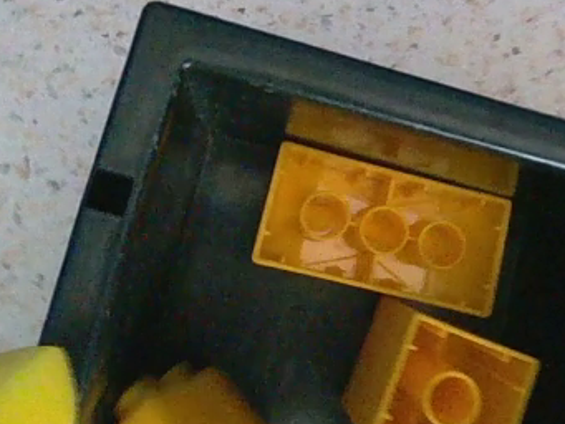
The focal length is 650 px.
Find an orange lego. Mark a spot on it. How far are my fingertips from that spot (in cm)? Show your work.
Where the fingertips would meet: at (341, 383), depth ≈ 9.3 cm
Orange lego: at (345, 221), depth ≈ 16.8 cm
Ahead = object depth - fingertip depth = 16.8 - 9.3 = 7.5 cm
Right of the fingertips ≈ 0.2 cm
Down from the fingertips ≈ -1.5 cm
Total distance = √(ahead² + right² + down²) = √(7.5² + 0.2² + (-1.5)²) = 7.7 cm
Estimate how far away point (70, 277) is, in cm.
10.7
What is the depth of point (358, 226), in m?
0.167
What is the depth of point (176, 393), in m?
0.152
